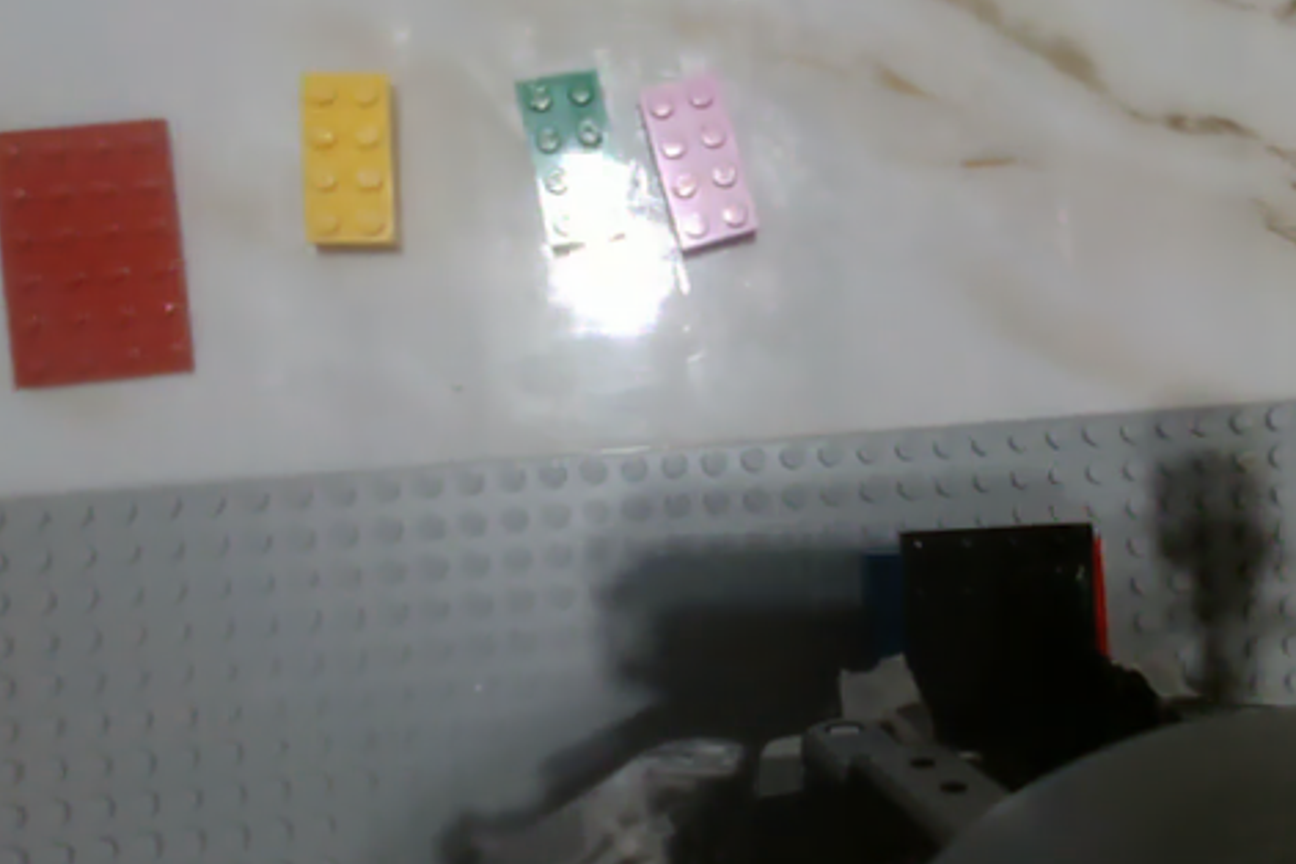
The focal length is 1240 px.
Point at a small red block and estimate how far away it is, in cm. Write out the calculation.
Position in the image: (81, 177)
Edge pixels: (77, 127), (105, 379)
Size in pixels = sqrt((105 - 77)^2 + (379 - 127)^2) = 254 px
Physical size: about 4.8 cm
Distance = focal length * physical size / size in pixels = 1240 * 4.8 / 254 = 23.4 cm
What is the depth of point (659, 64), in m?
0.251
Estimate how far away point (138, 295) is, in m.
0.236
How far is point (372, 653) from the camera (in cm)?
24.3
